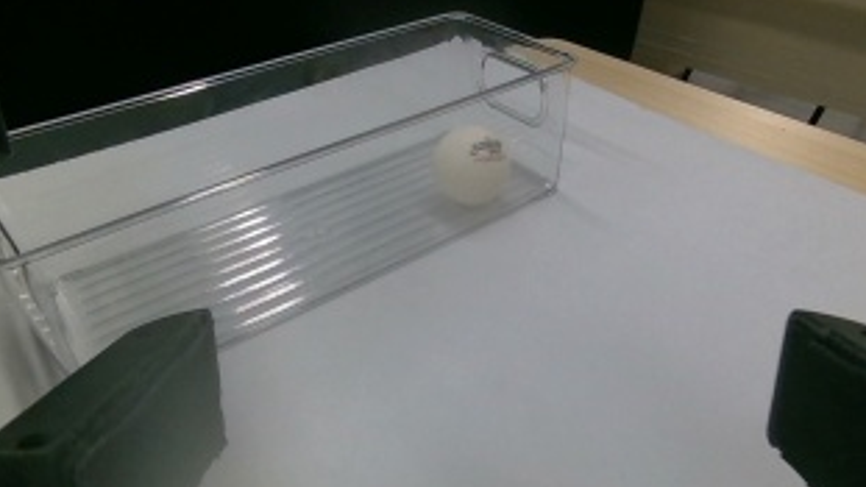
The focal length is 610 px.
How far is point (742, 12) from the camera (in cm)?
137.0
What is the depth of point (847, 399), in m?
0.08
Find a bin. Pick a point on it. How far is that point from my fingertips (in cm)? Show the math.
Where the fingertips would meet: at (486, 329), depth ~ 11.2 cm
Bin: at (268, 115), depth ~ 31.0 cm
Ahead = object depth - fingertip depth = 31.0 - 11.2 = 19.8 cm
Right of the fingertips ~ -9.6 cm
Down from the fingertips ~ -9.8 cm
Straight-line distance = sqrt(ahead**2 + right**2 + down**2) = sqrt(19.8**2 + (-9.6)**2 + (-9.8)**2) = 24.1 cm
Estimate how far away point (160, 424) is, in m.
0.06
